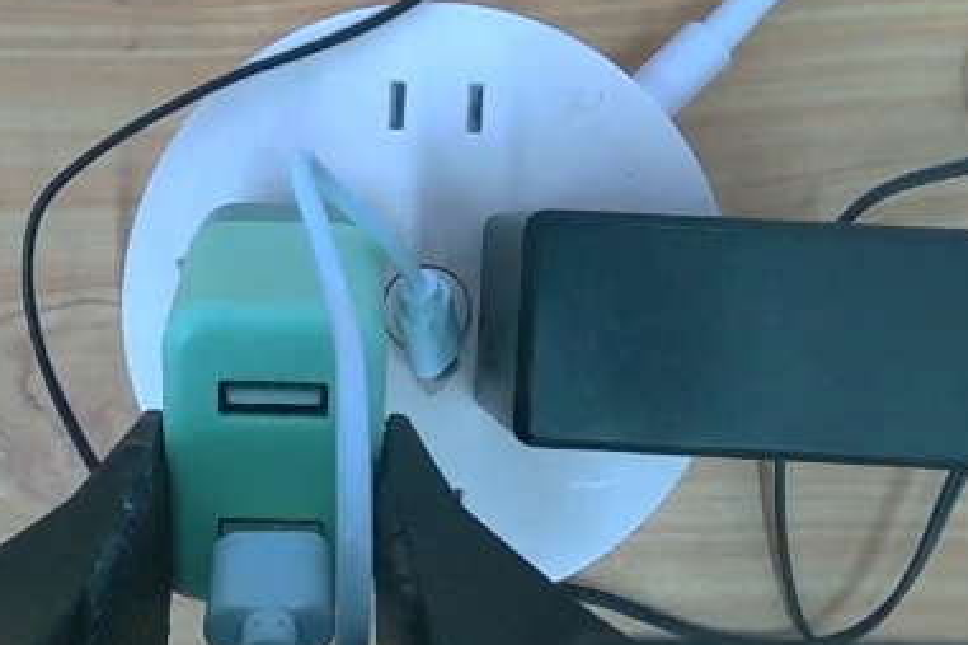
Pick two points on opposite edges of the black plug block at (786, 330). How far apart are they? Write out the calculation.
Physical size ≈ 2.7 cm
Opposite edges: (780, 458), (792, 222)
Apparent size = √((792 - 780)² + (458 - 222)²) = 236 px
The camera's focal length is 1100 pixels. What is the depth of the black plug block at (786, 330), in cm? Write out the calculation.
Distance = focal length · physical size / apparent size = 1100 · 2.7 / 236 = 12.6 cm
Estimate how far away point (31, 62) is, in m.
0.20
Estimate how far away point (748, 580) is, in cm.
20.0
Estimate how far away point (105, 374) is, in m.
0.20
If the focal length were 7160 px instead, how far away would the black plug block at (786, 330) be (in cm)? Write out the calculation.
Distance = focal length · physical size / apparent size = 7160 · 2.7 / 236 = 81.9 cm
